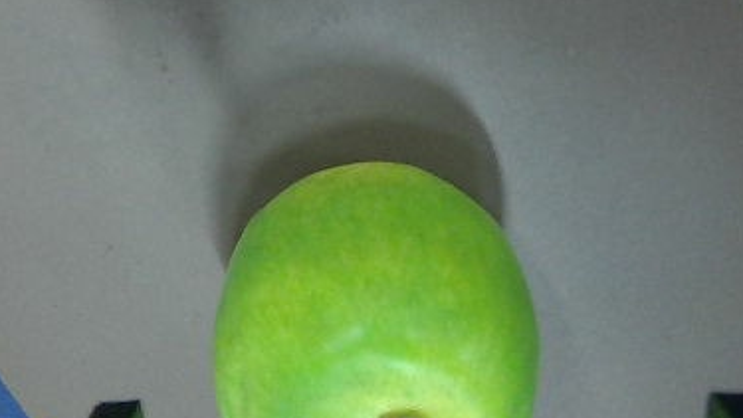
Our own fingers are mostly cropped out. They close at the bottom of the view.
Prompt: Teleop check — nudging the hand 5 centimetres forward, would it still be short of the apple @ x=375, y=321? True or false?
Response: False.

